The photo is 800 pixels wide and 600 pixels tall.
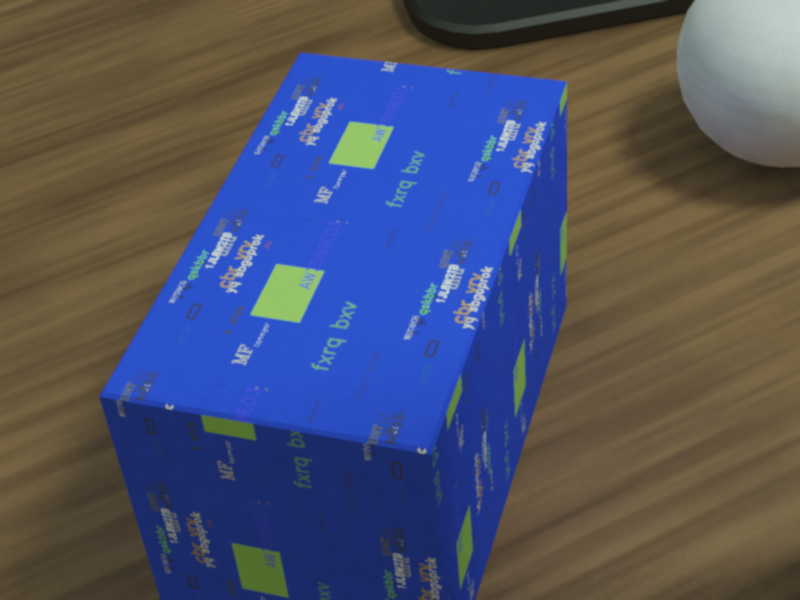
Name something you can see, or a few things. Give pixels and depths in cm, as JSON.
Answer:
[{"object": "box", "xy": [352, 340], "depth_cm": 32.0}]

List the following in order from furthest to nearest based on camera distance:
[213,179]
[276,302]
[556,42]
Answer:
1. [556,42]
2. [213,179]
3. [276,302]

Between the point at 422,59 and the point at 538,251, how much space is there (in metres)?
0.170

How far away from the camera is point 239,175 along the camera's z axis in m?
0.364

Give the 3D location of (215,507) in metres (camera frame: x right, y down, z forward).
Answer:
(-0.040, 0.044, 0.330)

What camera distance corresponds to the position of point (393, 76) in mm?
388

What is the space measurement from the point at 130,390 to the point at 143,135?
211 millimetres

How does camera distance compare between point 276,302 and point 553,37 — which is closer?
point 276,302

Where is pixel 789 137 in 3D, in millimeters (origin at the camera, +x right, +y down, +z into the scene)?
(111, -46, 440)

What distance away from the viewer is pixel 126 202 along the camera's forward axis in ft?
1.590

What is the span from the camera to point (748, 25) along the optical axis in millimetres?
432

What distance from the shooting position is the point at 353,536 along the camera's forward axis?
1.058ft

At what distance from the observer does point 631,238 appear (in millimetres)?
455

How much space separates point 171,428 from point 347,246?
0.058 meters

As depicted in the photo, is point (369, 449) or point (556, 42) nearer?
point (369, 449)

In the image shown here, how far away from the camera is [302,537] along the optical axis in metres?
0.328

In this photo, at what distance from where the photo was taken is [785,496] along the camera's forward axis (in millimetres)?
380

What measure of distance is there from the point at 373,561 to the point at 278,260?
0.069m
